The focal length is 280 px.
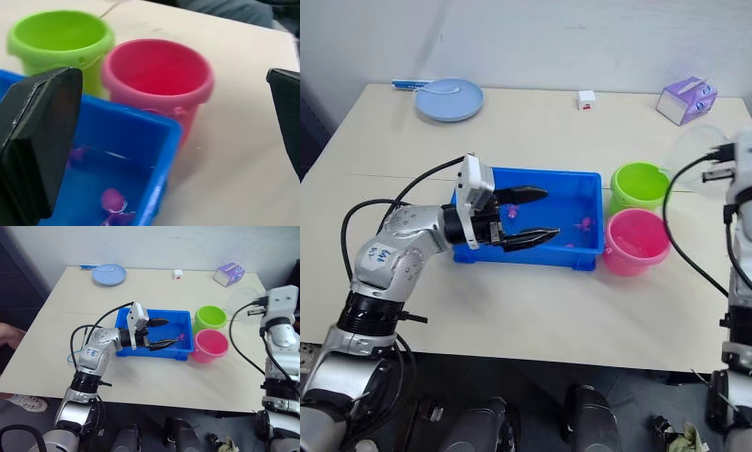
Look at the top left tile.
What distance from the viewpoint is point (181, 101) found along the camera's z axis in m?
0.26

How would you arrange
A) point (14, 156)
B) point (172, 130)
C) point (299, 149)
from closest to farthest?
point (14, 156) → point (299, 149) → point (172, 130)

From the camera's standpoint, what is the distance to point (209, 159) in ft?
1.04

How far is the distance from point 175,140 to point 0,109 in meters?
0.18

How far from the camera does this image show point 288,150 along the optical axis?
8.8cm

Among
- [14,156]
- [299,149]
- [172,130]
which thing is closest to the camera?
[14,156]

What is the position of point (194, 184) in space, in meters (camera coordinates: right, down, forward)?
(0.045, 0.071, 0.289)

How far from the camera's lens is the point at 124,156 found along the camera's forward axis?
28.3 cm

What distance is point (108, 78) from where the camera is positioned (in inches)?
10.60

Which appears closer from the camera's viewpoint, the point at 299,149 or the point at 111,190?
the point at 299,149

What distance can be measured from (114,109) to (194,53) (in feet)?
0.42

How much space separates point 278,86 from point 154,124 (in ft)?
0.54

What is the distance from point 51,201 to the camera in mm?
73

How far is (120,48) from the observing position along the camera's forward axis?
0.30m

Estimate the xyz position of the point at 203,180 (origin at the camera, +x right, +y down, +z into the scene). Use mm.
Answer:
(54, 69, 295)

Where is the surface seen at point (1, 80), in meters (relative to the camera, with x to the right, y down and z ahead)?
(-0.148, -0.032, 0.281)

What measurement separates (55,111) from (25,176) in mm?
17

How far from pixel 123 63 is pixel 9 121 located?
0.832 feet

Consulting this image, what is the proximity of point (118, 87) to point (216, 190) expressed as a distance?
142 mm

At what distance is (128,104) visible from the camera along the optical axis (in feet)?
0.86

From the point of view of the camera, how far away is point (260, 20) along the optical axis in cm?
83.2

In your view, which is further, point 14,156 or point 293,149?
point 293,149

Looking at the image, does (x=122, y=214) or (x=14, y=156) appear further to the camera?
(x=122, y=214)
